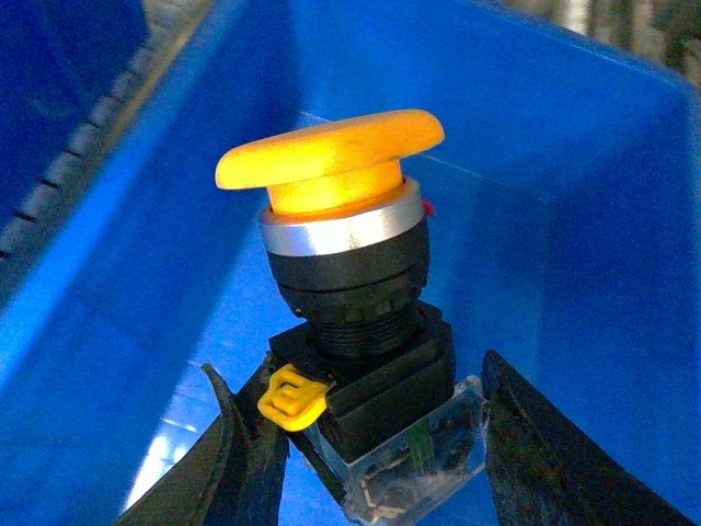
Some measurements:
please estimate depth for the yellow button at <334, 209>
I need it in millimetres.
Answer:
~71 mm
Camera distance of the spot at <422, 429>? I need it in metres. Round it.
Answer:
~0.09 m
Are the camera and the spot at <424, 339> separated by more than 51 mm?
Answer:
yes
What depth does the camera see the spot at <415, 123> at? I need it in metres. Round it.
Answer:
~0.07 m
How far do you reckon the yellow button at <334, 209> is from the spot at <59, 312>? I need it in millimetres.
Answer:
~149 mm
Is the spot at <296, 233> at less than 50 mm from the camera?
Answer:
no
